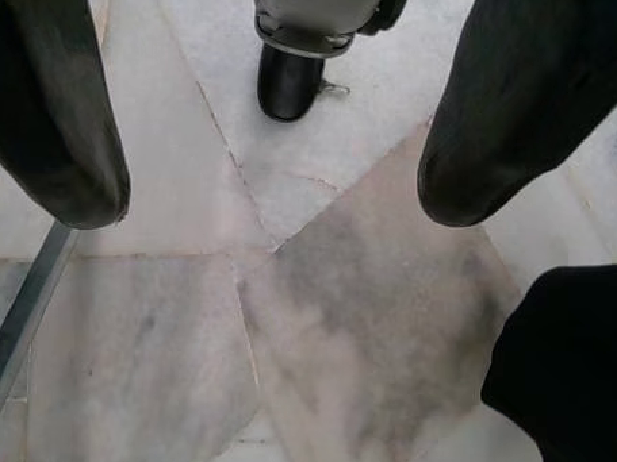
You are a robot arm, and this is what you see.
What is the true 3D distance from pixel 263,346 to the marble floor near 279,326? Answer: approx. 3.1 cm
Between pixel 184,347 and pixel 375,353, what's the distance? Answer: approx. 22.7 cm
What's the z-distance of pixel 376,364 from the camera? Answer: approx. 64.4 cm
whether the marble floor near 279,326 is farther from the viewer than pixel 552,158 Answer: yes
